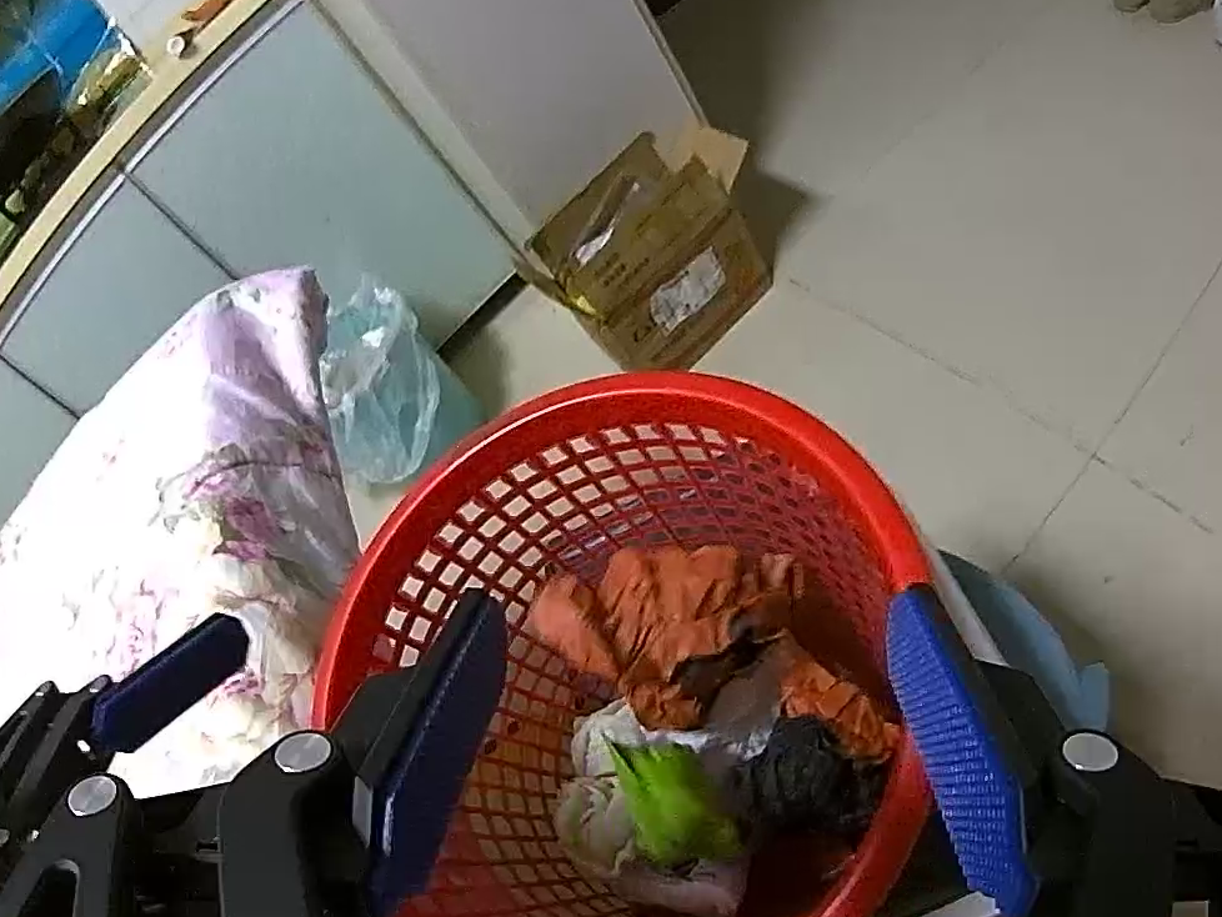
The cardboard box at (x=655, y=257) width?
Roughly 30.0 cm.

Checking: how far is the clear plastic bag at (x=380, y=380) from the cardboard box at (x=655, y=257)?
Roughly 43.4 cm.

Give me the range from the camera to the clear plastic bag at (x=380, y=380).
Roughly 104.9 cm.

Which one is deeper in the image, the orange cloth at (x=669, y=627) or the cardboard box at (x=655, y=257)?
The cardboard box.

